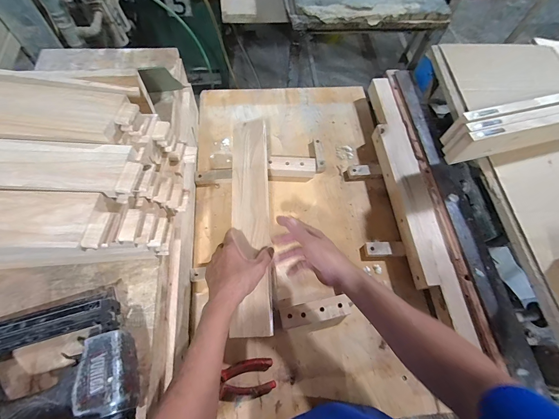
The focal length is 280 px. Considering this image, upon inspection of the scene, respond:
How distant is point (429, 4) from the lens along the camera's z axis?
982 millimetres

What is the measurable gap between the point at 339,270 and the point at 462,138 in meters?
0.35

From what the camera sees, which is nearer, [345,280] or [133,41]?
[345,280]

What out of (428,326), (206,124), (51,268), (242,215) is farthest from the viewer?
(206,124)

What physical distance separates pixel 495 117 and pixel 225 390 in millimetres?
709

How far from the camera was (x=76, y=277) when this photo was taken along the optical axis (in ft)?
1.42

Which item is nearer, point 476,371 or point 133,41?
point 476,371

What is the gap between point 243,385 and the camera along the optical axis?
1.673 ft

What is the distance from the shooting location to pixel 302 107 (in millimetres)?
811

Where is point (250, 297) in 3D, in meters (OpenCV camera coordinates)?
(-0.053, 0.163, 0.512)

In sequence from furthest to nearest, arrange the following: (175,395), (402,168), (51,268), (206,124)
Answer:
(206,124), (402,168), (51,268), (175,395)

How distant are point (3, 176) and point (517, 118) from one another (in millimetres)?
828

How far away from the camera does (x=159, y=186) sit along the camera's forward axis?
17.52 inches

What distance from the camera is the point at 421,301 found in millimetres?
593

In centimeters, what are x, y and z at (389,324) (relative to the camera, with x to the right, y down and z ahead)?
(16.7, 17.5, 41.9)

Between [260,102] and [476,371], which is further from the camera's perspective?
[260,102]

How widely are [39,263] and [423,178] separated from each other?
0.76 metres

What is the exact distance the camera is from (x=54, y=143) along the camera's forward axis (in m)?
0.38

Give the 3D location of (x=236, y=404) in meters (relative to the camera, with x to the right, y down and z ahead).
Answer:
(-0.076, 0.349, 0.496)

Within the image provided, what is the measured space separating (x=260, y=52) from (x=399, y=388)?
7.397 feet

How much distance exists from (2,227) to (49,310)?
5.47 inches

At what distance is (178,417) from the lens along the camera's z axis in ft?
1.06

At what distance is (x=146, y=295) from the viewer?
42.9cm
